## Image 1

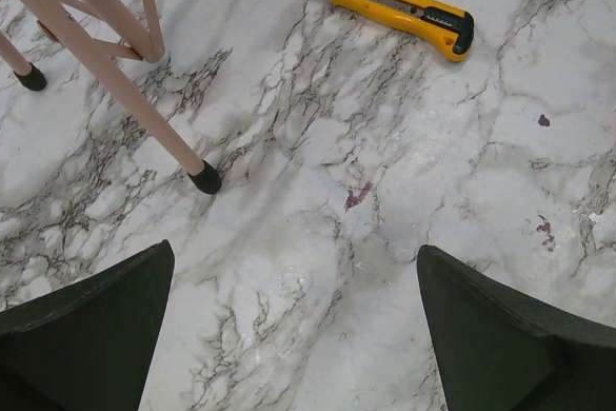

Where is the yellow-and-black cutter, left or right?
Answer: right
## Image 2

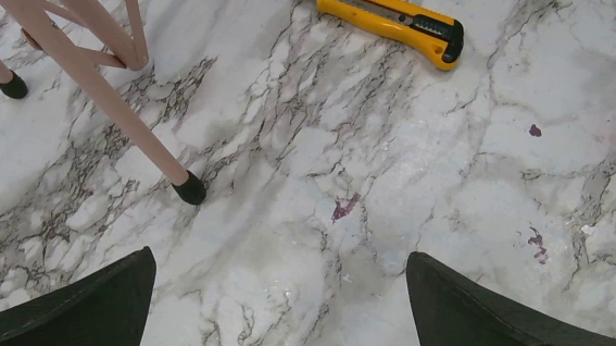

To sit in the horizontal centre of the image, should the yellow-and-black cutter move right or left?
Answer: left
